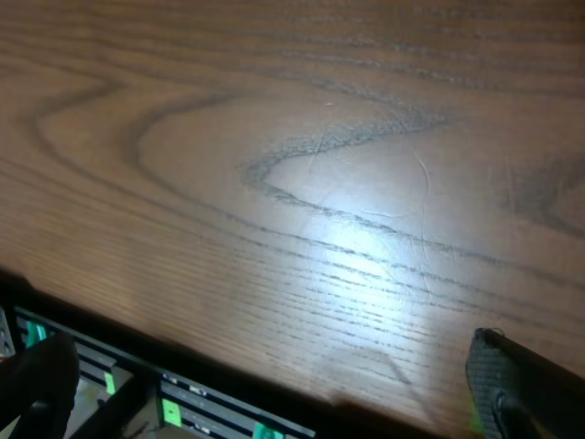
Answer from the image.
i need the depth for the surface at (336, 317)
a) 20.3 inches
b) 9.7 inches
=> b)
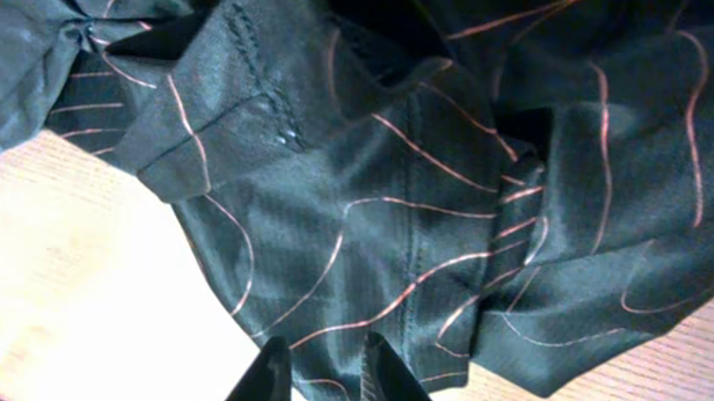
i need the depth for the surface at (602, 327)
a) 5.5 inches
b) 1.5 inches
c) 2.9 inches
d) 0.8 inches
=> a)
